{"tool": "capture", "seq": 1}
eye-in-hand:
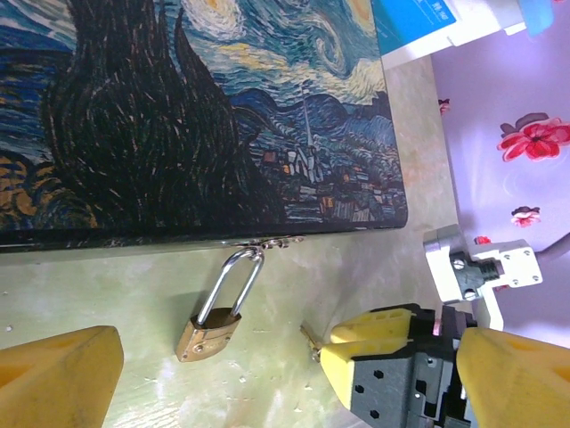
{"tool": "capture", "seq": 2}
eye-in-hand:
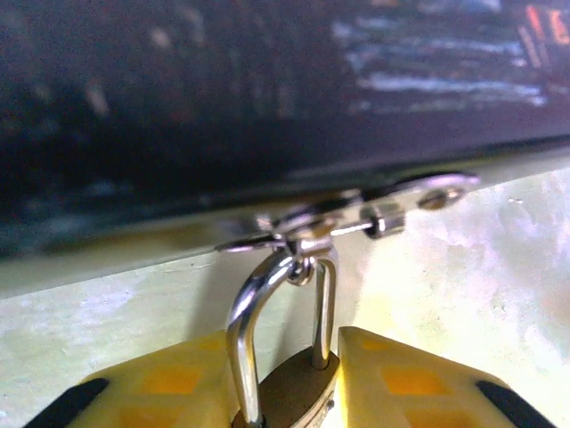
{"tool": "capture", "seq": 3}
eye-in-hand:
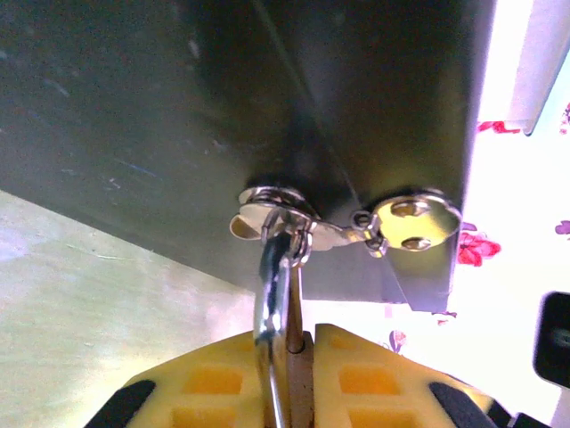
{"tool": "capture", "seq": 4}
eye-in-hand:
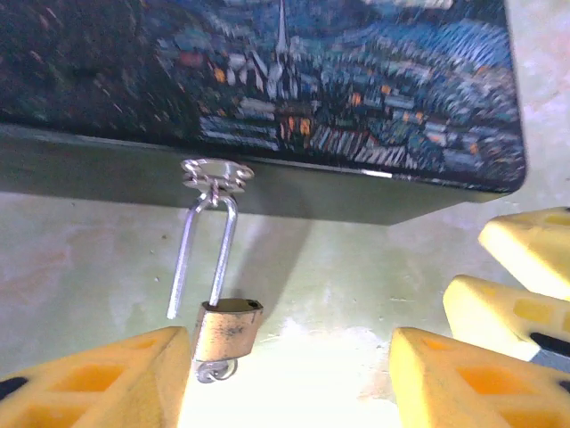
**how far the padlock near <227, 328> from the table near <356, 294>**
3.1 inches

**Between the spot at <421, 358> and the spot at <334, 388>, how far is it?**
5.1 inches

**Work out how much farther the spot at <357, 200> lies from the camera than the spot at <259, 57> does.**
1.4 inches

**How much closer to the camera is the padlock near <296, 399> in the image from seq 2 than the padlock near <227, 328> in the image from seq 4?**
3.0 inches

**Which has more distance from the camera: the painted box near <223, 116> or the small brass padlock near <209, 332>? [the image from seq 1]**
the small brass padlock

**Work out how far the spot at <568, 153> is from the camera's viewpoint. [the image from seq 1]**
22.9 inches

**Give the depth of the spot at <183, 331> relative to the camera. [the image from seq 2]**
3.8 inches

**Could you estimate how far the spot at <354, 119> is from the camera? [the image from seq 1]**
7.9 inches

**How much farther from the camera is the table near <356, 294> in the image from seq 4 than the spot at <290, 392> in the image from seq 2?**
4.7 inches

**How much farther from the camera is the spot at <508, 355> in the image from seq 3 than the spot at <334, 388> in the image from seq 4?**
14.9 inches

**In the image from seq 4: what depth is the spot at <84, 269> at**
6.5 inches

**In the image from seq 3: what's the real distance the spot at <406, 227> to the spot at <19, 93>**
2.6 inches

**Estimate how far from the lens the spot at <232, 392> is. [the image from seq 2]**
2.9 inches

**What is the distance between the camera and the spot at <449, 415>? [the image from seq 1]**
7.4 inches

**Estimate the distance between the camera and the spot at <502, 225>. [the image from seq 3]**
24.8 inches

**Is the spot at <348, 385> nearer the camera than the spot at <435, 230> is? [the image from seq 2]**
yep

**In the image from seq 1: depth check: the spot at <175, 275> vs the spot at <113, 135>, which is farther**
the spot at <175, 275>

